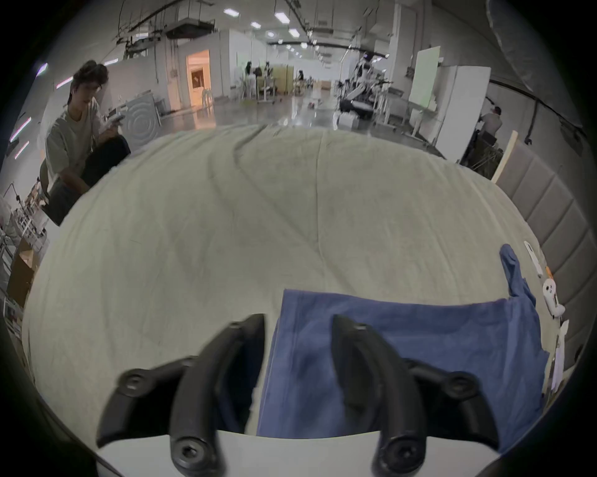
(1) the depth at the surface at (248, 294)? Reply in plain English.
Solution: Looks like 6.9 inches.
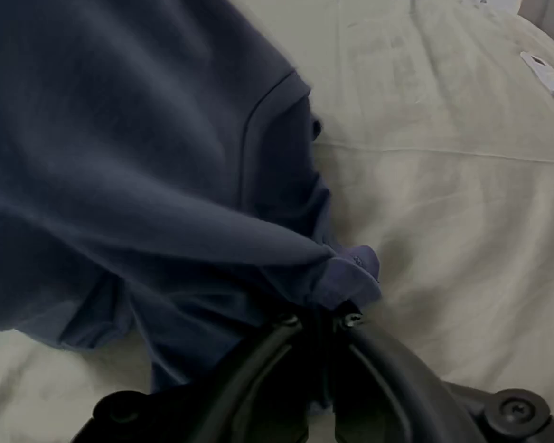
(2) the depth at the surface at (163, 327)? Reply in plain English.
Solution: Looks like 4.6 inches.
